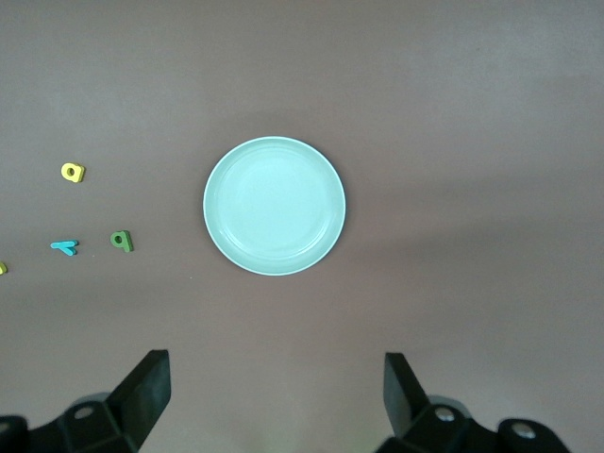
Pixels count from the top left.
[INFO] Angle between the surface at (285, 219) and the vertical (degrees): 89
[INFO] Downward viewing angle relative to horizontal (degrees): 76
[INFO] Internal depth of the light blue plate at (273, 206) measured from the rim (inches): 0.8
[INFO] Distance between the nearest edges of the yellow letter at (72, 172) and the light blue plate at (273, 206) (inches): 6.8
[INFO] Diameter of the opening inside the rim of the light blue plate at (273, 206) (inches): 7.4
